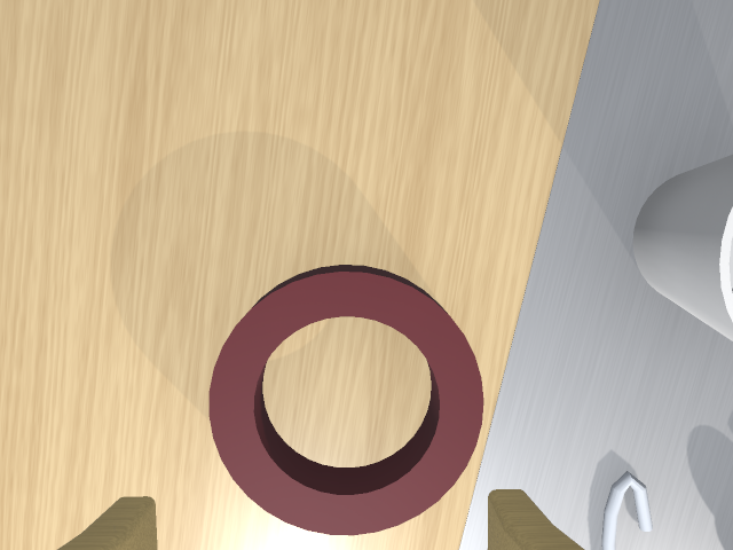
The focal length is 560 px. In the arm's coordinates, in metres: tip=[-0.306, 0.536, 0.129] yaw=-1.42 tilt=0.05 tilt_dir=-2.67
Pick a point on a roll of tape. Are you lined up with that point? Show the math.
Roll of tape: pixel (326, 486)
Going straight down, the gripper lands at: (334, 382)
Error right in the image ≈ -0.004 m
Error up in the image ≈ -0.039 m
Image right, in the arm's axes = (cos(yaw), sin(yaw)) = (cos(-1.42), sin(-1.42)) = (0.150, -0.989)
Image up, in the arm's axes = (-sin(yaw), cos(yaw)) = (0.989, 0.150)
Move = error right × image right + error up × image up = -0.004 × (0.150, -0.989) + (-0.039) × (0.989, 0.150) = (-0.039, -0.002) m
New position = tip + move = (-0.306, 0.536) + (-0.039, -0.002) = (-0.345, 0.534) m
Length of the move = √((-0.039)² + (-0.002)²) = 0.039 m
Lined up (within 0.02 m)? 0.039 ≥ 0.02, so no
